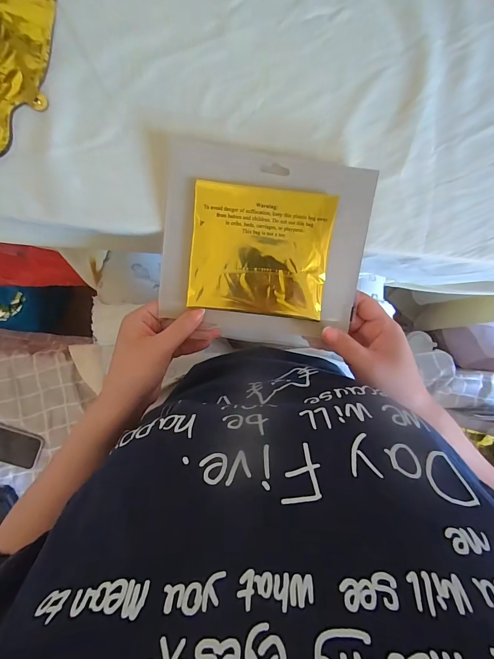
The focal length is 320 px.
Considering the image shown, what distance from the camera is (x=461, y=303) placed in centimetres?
85.8

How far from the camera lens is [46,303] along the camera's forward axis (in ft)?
2.931

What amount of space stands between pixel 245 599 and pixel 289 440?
96 mm

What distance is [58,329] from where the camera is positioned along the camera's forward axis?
36.57 inches

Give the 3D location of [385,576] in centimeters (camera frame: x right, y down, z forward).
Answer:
(6.9, 12.3, 15.8)

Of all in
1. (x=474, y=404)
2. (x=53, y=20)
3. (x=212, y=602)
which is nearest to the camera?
(x=212, y=602)

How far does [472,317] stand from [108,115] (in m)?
0.929

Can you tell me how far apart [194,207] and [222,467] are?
0.225 meters

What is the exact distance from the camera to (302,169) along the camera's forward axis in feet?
0.983

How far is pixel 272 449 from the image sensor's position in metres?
0.222

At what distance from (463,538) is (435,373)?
23.22 inches

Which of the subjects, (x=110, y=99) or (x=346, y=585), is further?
(x=110, y=99)

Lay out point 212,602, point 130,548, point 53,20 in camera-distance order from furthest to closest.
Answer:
point 53,20, point 130,548, point 212,602

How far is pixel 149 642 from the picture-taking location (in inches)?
5.60

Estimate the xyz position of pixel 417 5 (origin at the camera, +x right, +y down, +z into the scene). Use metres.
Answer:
(0.159, -0.302, 0.295)

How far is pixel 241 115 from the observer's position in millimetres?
300

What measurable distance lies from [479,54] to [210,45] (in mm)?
258

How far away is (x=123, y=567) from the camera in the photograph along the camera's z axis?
6.70 inches

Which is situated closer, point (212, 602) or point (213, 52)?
point (212, 602)

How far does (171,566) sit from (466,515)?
171mm

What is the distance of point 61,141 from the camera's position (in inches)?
11.40

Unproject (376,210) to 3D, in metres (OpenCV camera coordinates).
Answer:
(0.125, -0.115, 0.305)

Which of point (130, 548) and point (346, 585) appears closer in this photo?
point (346, 585)
